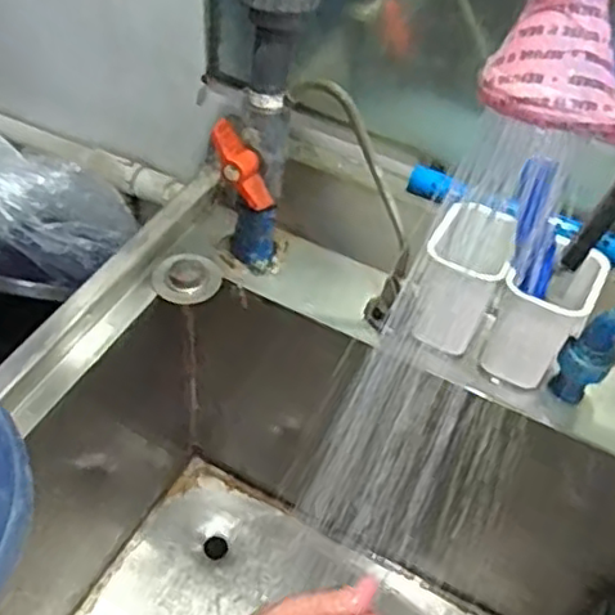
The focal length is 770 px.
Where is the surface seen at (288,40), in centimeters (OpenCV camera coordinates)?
(-1.9, -23.2, 69.8)

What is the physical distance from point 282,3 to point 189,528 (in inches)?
27.03

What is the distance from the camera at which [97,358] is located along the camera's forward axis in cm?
71.5

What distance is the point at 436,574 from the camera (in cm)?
95.3

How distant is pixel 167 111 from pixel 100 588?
616 mm

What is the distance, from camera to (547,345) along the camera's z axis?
70.4cm

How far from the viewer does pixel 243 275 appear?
0.811 meters

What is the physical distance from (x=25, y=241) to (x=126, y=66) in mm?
257

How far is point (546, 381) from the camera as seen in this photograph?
74.5 cm

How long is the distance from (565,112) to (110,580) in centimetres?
85.1

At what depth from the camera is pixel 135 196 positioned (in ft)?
3.462

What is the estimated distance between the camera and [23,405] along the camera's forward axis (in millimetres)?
664

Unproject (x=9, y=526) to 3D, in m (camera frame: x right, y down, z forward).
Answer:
(-0.198, 0.146, 0.486)

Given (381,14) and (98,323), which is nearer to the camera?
(98,323)

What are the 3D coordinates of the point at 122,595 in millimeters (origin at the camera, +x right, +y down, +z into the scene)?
(-240, 373, 956)

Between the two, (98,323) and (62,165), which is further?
(62,165)

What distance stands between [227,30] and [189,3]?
0.048m

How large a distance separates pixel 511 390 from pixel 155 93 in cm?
55.7

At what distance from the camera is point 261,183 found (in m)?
0.749

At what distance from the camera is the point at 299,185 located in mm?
876
